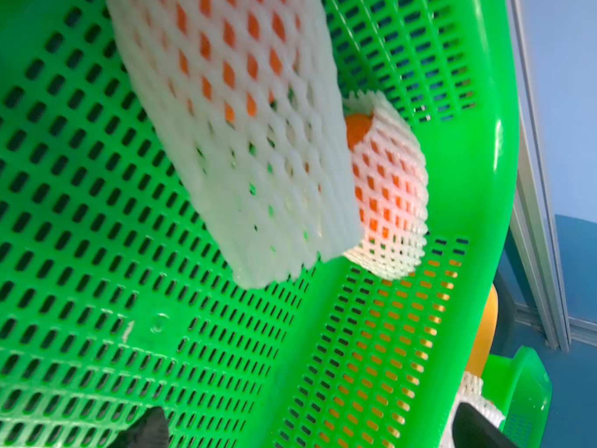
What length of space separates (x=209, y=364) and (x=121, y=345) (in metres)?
0.050

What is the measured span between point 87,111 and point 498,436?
171mm

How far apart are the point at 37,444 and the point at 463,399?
0.283 meters

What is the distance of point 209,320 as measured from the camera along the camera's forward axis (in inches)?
6.60

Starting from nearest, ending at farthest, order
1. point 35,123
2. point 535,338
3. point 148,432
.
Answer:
point 148,432 < point 35,123 < point 535,338

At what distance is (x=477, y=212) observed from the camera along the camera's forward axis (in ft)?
0.581

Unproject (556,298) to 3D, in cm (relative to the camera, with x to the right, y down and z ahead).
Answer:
(38.4, 10.3, 41.6)

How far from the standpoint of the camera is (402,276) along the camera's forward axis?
6.96 inches

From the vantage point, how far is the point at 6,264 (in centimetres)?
11.3

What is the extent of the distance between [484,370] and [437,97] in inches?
10.81

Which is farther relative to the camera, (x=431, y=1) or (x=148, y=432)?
(x=431, y=1)

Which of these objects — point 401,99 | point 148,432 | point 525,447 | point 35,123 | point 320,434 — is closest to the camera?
point 148,432

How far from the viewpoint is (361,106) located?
15.0 centimetres

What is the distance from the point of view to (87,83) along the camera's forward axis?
120mm

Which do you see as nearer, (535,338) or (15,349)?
(15,349)

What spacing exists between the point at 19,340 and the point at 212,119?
0.369ft

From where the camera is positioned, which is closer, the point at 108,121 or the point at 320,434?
the point at 108,121

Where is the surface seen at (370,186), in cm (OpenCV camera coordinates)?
(3.5, -1.6, 14.1)

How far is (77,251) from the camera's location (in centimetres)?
12.8

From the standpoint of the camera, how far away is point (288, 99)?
0.101m

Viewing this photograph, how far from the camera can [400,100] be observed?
0.169 m

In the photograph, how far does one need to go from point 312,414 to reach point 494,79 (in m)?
0.214

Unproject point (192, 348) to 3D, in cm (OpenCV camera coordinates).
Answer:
(-5.9, 6.6, 16.7)
